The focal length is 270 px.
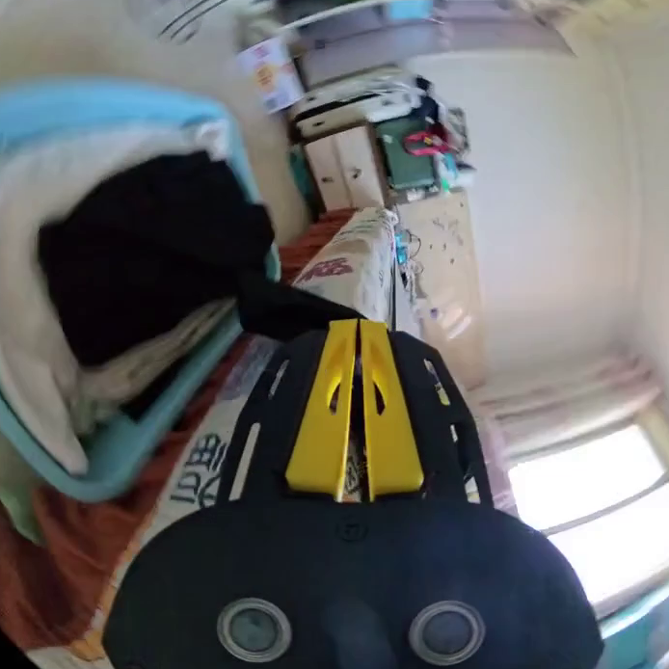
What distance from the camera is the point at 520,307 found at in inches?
82.52

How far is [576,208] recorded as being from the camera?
59.31 inches

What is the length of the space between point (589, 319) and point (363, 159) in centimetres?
262.3

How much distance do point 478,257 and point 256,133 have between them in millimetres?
1844

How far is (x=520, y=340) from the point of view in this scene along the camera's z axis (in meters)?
2.272

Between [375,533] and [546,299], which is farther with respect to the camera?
[546,299]

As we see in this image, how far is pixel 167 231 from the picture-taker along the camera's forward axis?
0.269m

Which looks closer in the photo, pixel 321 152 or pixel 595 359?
pixel 321 152

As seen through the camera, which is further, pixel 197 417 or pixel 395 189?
pixel 395 189

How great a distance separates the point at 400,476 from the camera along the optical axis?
6.3 centimetres

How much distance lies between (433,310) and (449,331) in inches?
23.08

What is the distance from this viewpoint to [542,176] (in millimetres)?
1483

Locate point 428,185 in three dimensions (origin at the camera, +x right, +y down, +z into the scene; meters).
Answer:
(0.610, -0.981, 1.542)

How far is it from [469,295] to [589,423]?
64.02 inches

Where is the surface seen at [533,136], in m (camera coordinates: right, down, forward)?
(1.497, -1.502, 1.343)

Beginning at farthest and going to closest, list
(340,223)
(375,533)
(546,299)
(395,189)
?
(546,299) > (395,189) > (340,223) > (375,533)

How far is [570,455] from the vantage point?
5.674 feet

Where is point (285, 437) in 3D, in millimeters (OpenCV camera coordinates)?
(-14, 29, 74)

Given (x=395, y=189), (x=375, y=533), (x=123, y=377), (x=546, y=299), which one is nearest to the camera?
(x=375, y=533)

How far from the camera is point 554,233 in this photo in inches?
66.12

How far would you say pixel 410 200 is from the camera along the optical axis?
5.483 ft

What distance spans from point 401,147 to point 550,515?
2931 millimetres

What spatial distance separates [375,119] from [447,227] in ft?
3.163
